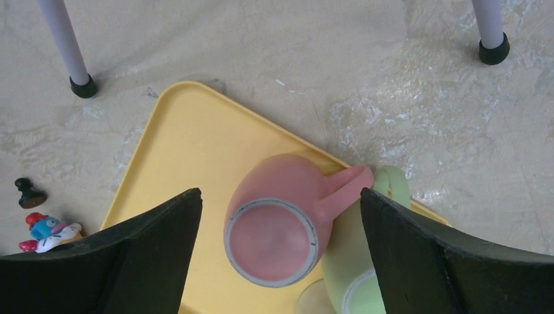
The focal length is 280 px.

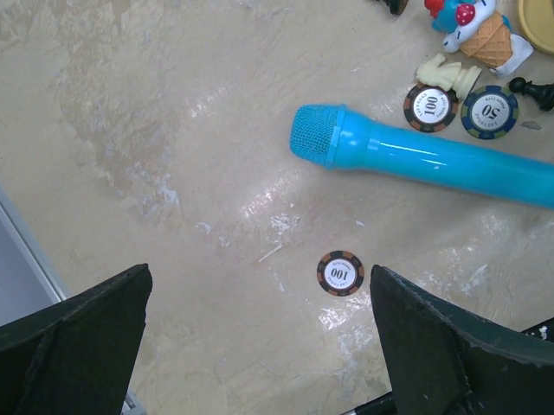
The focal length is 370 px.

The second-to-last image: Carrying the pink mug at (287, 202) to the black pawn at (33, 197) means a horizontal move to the left in the frame.
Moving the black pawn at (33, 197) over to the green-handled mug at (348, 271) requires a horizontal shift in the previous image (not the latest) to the right.
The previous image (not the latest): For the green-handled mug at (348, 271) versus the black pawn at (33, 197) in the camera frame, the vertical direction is down.
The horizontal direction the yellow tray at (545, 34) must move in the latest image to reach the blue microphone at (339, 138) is left.
